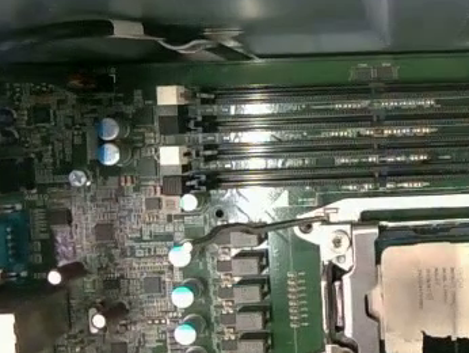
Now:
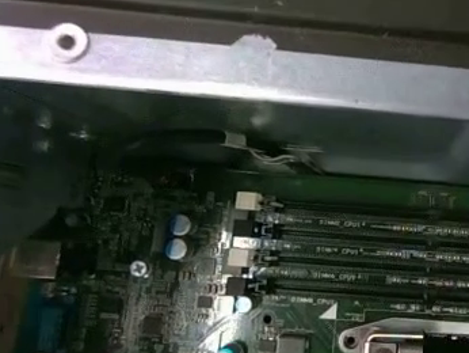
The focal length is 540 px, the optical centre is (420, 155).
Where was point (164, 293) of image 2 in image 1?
[110, 200]
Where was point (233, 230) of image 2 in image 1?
[159, 128]
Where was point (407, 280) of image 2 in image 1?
[357, 159]
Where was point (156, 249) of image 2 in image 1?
[92, 156]
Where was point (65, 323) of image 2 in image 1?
[16, 239]
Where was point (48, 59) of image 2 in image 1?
out of view
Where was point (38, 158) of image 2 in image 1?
out of view
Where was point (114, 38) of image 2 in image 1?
out of view
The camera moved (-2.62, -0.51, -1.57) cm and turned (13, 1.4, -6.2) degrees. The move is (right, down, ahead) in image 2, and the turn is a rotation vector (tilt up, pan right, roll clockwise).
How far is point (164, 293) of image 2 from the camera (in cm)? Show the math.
In image 1: (110, 200)
Lens distortion: small
With the camera's turn undone = (110, 200) rotated by (-13, -1.4, 6.2) degrees = (69, 292)
Parallax in x = 69 - 164 = -95 px
Pixels from centre = 69 - 420 = -351 px
Depth = (focal length · move right - pixels from centre · move ahead) / parallax = (540 · (-2.62) - (-351) · (-1.57)) / (-95) = (-1414.8 - 551.07) / (-95) = -1965.87 / (-95) = 20.7 cm
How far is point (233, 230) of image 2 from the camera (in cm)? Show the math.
In image 1: (159, 128)
Lens distortion: small
With the camera's turn undone = (159, 128) rotated by (-13, -1.4, 6.2) degrees = (138, 222)
Parallax in x = 138 - 233 = -95 px
Pixels from centre = 138 - 420 = -282 px
Depth = (focal length · move right - pixels from centre · move ahead) / parallax = (540 · (-2.62) - (-282) · (-1.57)) / (-95) = (-1414.8 - 442.74) / (-95) = -1857.54 / (-95) = 19.6 cm
